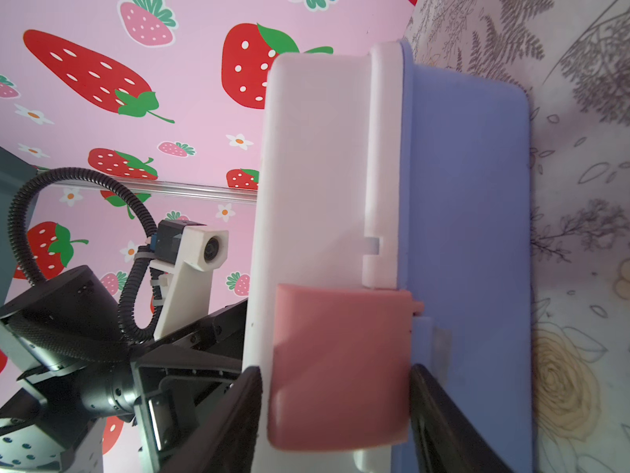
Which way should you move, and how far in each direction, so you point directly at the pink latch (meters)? Right 0.002 meters, then up 0.008 meters.
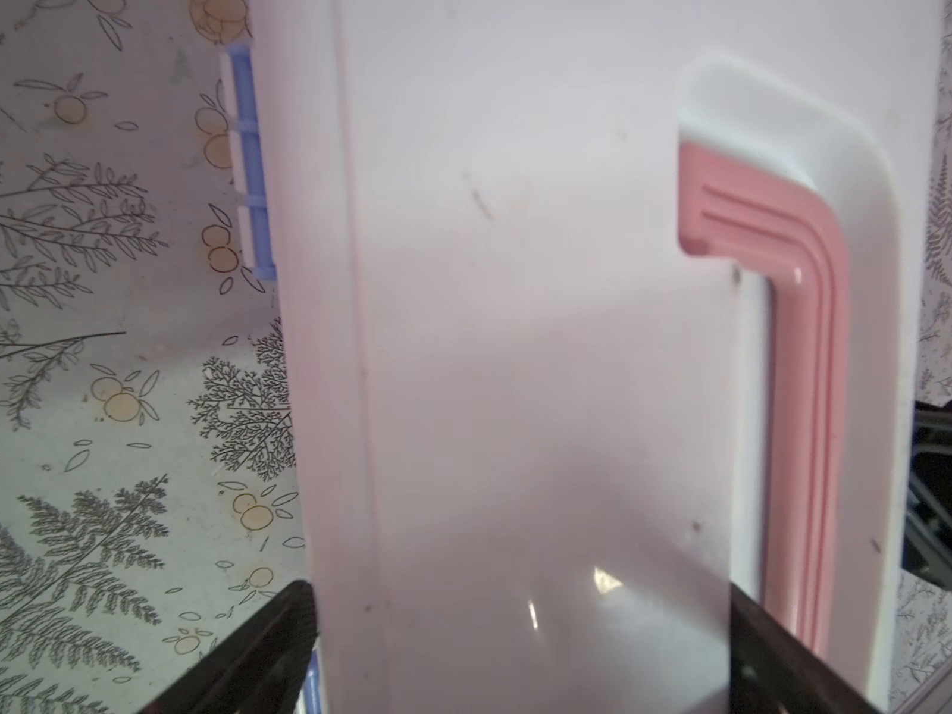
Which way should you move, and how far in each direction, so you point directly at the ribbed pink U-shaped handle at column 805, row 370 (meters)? Right 0.063 meters, then up 0.050 meters.
